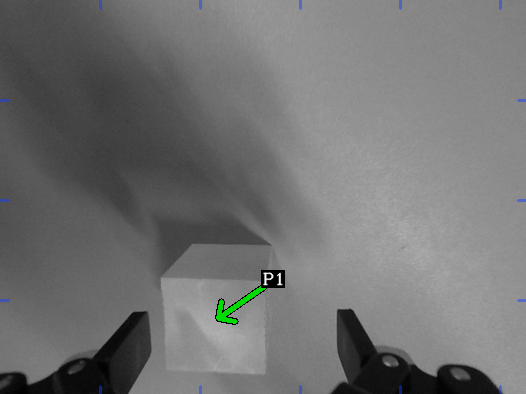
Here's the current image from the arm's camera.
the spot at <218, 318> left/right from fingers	left by 1.5 centimetres
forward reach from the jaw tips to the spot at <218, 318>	1.4 centimetres
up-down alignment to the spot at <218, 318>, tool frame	down by 0.9 centimetres
